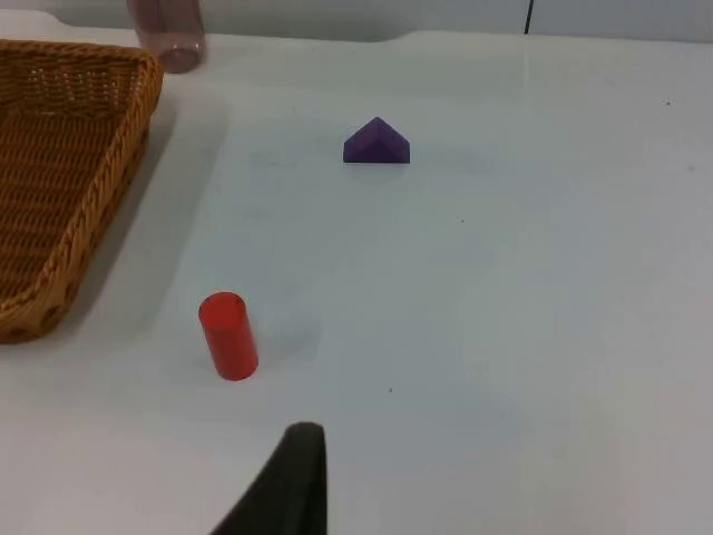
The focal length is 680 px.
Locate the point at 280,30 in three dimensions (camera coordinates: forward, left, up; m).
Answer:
(0.761, 0.084, 0.286)

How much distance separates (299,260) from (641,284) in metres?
0.25

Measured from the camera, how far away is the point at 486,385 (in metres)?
0.44

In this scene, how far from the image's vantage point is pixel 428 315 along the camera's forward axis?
47.5 centimetres

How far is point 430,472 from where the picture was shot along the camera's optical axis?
0.40m

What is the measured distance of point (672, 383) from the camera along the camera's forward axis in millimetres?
440

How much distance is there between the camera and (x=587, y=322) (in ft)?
1.55

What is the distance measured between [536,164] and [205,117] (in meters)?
0.30

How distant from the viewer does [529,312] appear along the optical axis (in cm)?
47.8

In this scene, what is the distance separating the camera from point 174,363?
44.8 centimetres

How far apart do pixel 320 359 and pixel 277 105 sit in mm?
296

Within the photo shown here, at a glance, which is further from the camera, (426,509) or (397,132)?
(397,132)

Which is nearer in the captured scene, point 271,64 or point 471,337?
point 471,337

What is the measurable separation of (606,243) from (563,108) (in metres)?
0.18

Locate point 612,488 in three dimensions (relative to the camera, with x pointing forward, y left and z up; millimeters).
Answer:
(393, -147, -116)

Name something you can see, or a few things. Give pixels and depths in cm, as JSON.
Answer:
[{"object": "red cylinder", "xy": [228, 336], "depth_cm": 40.5}]

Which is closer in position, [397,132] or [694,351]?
[694,351]

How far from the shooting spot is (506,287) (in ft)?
1.62
